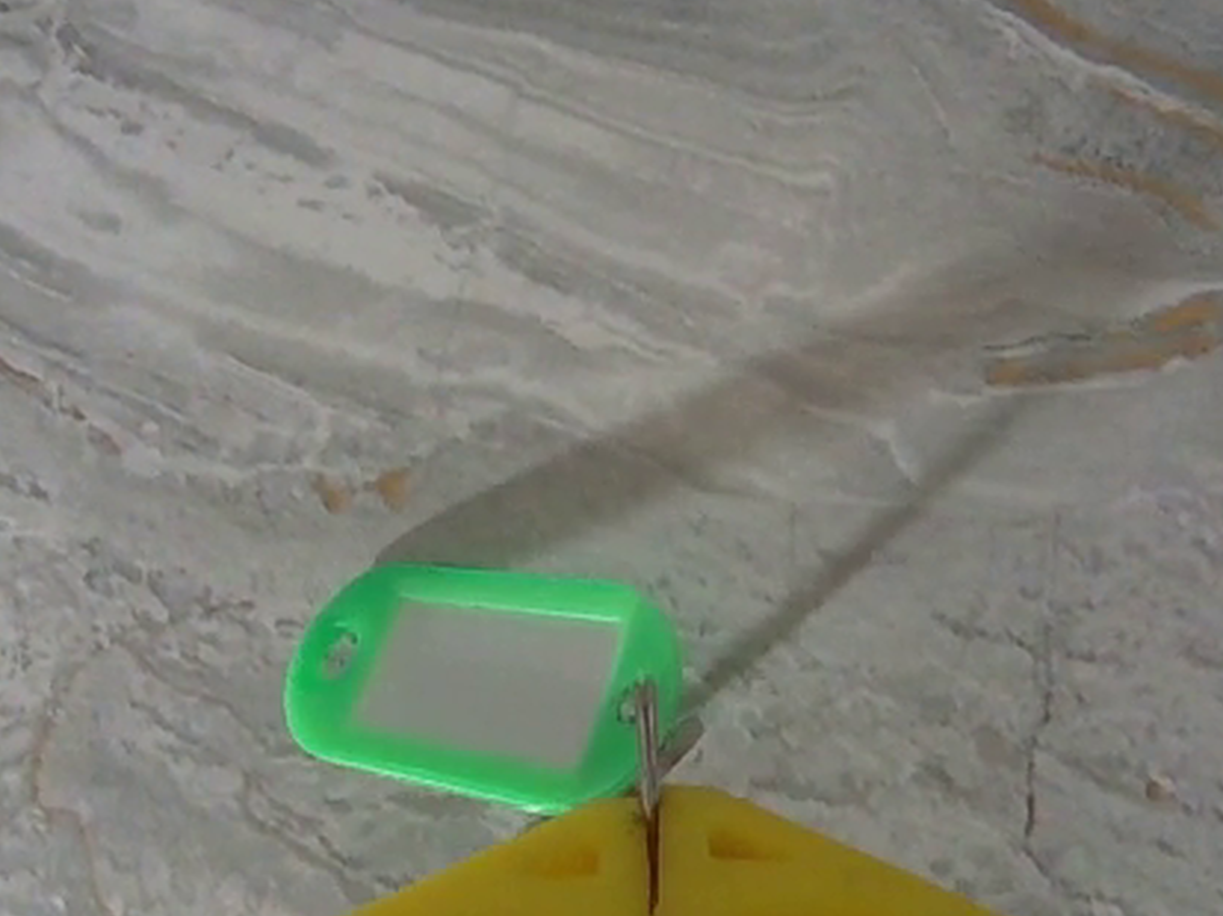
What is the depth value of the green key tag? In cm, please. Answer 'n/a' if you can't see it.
The depth is 11.7 centimeters.
